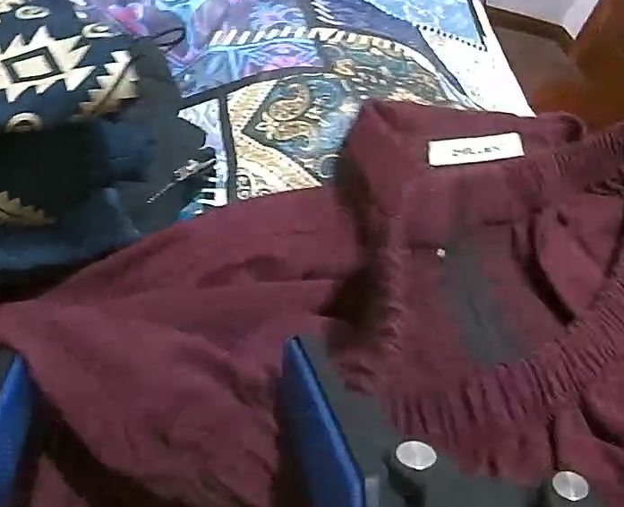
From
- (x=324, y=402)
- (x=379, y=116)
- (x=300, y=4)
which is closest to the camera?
(x=324, y=402)

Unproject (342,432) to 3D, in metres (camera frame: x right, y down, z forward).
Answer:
(0.006, 0.029, 0.088)

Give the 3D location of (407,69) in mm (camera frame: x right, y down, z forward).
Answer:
(74, -130, 383)

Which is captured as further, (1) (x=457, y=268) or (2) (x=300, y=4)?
(2) (x=300, y=4)

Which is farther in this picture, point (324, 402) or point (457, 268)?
point (457, 268)

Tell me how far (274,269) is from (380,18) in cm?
40.4

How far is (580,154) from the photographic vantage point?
333mm

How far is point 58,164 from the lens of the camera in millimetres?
188

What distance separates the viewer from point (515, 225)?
30.9 centimetres

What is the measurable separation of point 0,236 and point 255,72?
0.212 meters

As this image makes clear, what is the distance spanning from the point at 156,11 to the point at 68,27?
9.33 inches

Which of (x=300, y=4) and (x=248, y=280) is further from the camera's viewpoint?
(x=300, y=4)

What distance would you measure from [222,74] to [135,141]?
0.468 ft

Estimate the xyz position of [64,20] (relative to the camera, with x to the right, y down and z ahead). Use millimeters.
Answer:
(-82, -81, 164)

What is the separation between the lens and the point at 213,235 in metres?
0.260

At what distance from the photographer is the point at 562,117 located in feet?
1.150

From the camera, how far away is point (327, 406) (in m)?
0.094

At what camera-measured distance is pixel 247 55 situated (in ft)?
1.151

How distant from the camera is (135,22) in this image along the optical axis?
1.199 ft

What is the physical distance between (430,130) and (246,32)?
0.480 feet

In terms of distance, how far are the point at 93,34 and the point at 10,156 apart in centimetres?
5.3

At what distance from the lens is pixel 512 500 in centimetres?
7.7

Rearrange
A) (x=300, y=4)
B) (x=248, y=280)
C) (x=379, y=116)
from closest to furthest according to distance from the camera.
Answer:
(x=248, y=280) < (x=379, y=116) < (x=300, y=4)
